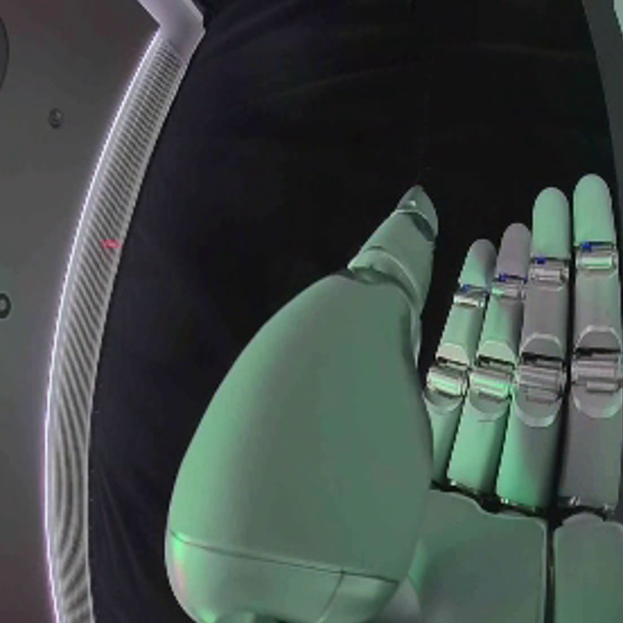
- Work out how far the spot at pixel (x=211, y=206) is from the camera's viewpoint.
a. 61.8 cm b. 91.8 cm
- b. 91.8 cm
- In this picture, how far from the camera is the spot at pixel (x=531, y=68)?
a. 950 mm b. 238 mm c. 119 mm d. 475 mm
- d. 475 mm
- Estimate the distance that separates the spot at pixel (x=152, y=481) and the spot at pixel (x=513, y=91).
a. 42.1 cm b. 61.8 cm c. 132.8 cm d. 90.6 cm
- c. 132.8 cm
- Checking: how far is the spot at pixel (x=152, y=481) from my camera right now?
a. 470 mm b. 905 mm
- b. 905 mm
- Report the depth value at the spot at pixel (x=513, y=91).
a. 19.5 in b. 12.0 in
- a. 19.5 in
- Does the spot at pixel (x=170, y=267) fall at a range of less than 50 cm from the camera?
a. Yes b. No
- b. No
